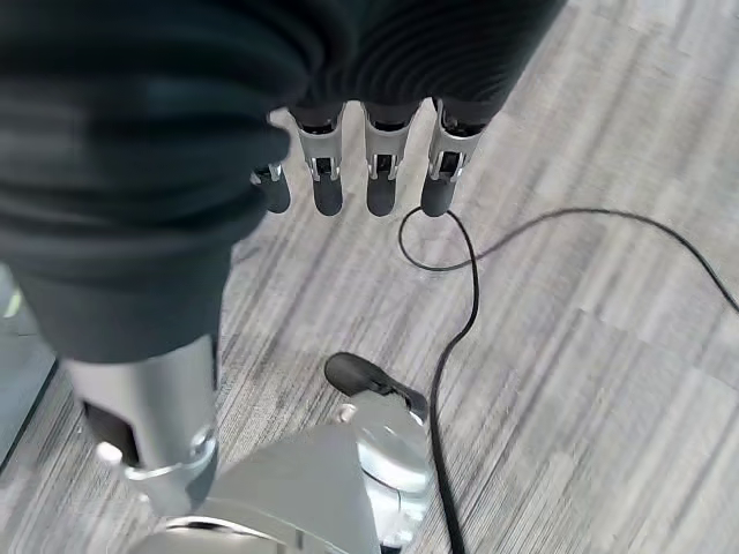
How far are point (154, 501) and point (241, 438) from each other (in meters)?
0.61

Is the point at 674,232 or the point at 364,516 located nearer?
the point at 364,516

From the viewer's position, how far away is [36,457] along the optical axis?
0.61m

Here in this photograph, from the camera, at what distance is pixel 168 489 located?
8.9 cm

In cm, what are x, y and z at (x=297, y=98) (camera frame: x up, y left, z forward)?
(3.6, 1.0, 6.7)

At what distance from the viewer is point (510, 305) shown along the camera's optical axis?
61.4 centimetres

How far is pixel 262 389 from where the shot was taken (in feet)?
2.11

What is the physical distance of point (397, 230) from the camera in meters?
0.63

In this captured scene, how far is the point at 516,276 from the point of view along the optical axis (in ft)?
2.01

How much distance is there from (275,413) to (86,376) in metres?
0.62

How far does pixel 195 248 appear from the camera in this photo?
0.06 m

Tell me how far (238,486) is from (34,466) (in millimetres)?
682

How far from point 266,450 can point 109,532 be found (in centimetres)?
66.3

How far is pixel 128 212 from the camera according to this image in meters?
0.05

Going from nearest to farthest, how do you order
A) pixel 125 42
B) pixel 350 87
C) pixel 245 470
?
1. pixel 125 42
2. pixel 350 87
3. pixel 245 470

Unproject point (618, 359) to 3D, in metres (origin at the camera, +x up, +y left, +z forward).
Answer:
(-0.107, -0.439, 0.604)

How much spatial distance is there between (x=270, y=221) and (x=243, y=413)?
1.134 feet

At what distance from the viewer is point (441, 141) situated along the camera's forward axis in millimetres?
138

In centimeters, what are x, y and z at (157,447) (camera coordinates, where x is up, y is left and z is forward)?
(-3.2, 4.1, 7.7)

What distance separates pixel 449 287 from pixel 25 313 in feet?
2.04

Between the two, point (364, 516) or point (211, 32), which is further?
point (364, 516)

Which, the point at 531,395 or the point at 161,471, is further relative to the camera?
the point at 531,395

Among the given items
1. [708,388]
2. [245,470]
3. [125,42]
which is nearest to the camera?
[125,42]
